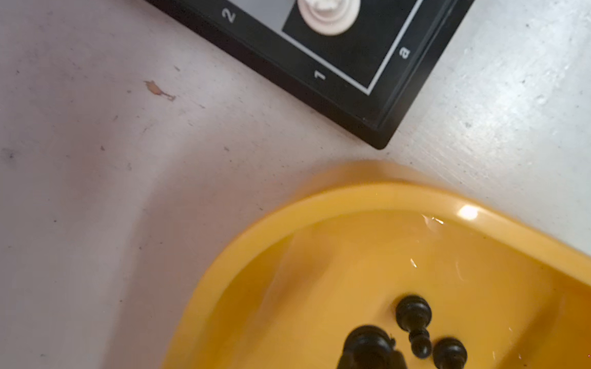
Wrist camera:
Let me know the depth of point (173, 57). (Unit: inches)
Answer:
around 5.2 in
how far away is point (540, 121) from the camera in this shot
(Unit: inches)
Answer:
around 4.7 in
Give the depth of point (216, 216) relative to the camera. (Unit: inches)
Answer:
around 5.9 in
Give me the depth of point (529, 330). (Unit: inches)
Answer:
around 5.6 in
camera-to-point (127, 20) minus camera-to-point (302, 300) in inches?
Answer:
around -0.8 in
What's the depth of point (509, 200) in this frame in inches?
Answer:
around 5.1 in
